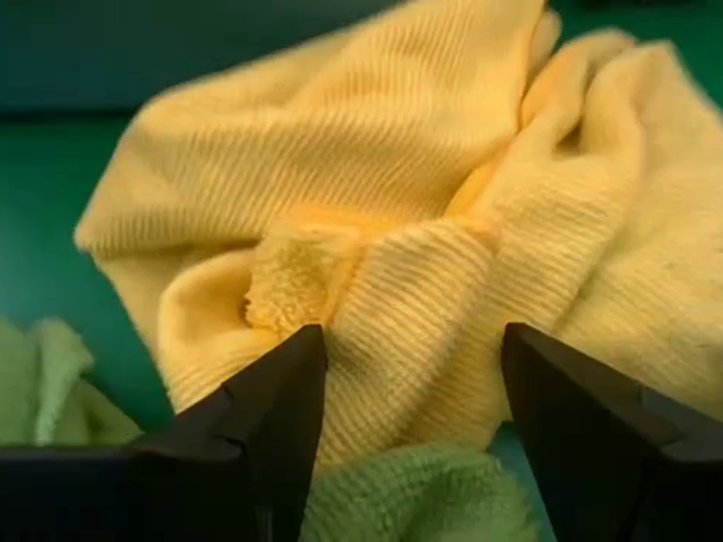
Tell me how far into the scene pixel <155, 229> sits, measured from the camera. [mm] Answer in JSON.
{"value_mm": 128}
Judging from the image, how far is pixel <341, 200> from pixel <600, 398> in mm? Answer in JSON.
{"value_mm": 70}
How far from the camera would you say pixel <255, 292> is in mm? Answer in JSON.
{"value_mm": 110}
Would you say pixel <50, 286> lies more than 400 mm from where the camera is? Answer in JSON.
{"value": false}
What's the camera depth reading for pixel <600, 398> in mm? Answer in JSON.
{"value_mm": 70}
